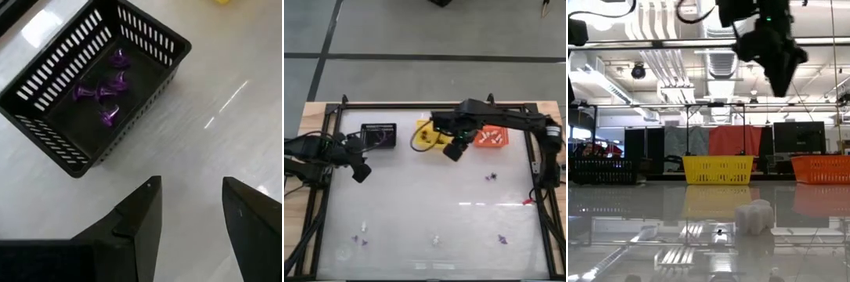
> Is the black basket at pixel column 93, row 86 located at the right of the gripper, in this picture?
No.
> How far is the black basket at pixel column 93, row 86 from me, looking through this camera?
10.9 inches.
